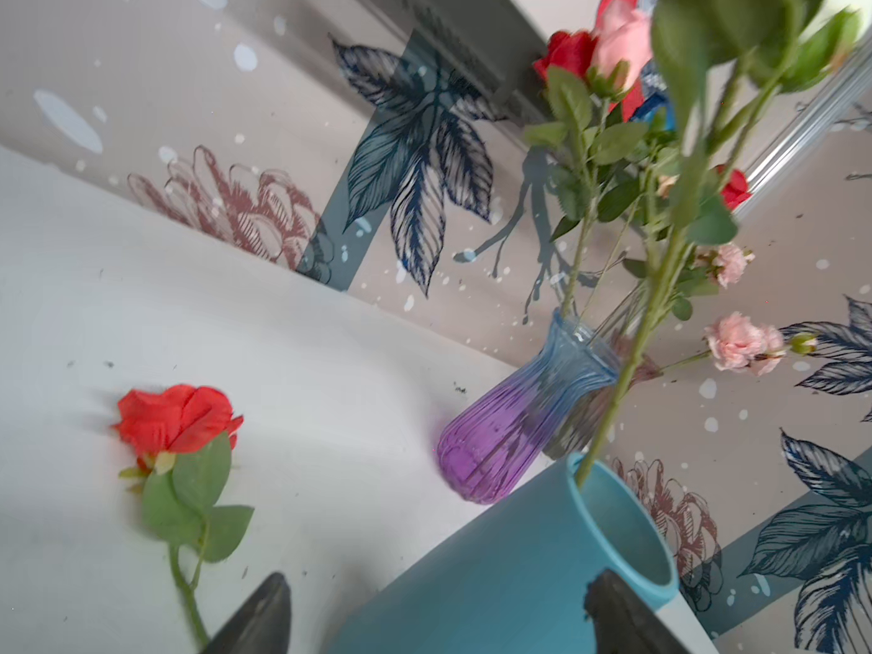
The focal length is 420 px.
[request] Zoomed in at the bottom of this image and scrolling up, which of the blue vase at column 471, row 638 or the red rose at column 173, row 420 comes into view first?
[reply] the blue vase
[request] Someone meant to say 'the right one' of the blue vase and the red rose at column 173, row 420, as the camera sees them, but said 'the left one' by mistake. Which did they intend, the red rose at column 173, row 420 or the blue vase?
[reply] the blue vase
[request] If x increases rightward in the image, is the image x of the blue vase minus the image x of the red rose at column 173, row 420 negative or positive?
[reply] positive
